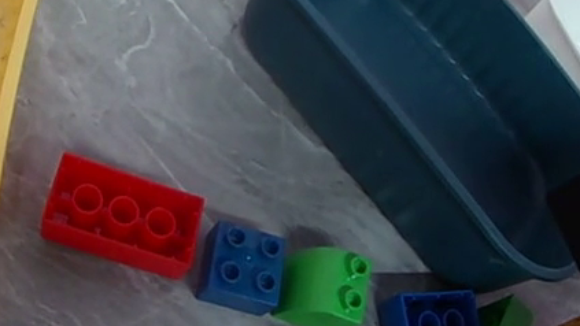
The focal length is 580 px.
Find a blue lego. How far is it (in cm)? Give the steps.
Location: (243, 258)
Opposite edges: (232, 307), (253, 229)
Apparent size = sqrt((253 - 232)**2 + (307 - 229)**2) = 81 px
Actual size ~ 3.5 cm
Depth = focal length * actual size / apparent size = 580 * 3.5 / 81 = 25.1 cm
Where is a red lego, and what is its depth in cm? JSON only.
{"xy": [106, 212], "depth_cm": 21.7}
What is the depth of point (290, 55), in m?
0.28
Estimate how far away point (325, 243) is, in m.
0.29
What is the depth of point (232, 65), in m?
0.30
